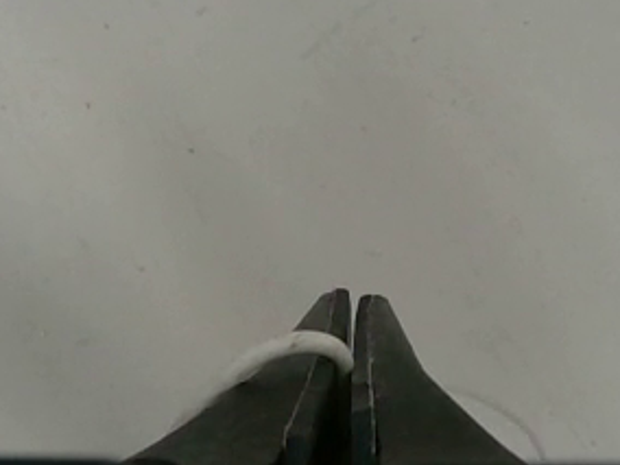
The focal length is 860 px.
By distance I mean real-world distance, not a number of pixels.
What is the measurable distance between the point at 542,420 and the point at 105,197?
0.250m

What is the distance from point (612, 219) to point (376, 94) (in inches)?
5.78

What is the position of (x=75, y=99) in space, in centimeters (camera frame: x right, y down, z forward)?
(-12.4, -7.1, 46.7)

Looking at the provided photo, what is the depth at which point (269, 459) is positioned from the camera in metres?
0.079

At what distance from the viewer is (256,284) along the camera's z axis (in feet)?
1.445

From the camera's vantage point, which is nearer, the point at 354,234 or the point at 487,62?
the point at 354,234

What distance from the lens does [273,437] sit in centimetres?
8.5

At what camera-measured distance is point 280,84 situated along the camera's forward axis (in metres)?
0.473

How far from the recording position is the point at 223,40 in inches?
18.89

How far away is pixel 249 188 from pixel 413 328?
0.112 m

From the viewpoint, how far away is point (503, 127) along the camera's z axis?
0.469 m

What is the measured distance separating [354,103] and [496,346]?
0.152 metres

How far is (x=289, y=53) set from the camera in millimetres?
479

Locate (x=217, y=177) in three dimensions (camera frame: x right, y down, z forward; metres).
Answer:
(-0.048, -0.029, 0.456)

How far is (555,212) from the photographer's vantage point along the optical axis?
45.6 centimetres

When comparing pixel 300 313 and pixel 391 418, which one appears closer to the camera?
pixel 391 418

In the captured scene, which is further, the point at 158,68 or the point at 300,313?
the point at 158,68

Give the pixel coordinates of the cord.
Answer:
(306,341)
